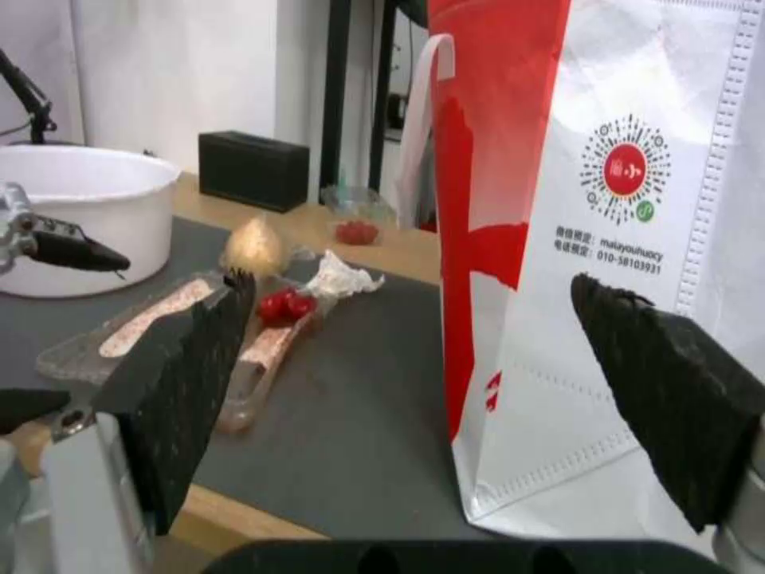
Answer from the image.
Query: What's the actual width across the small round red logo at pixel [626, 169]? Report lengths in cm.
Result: About 2 centimetres across.
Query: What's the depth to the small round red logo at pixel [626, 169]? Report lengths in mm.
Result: It's 219 millimetres away.
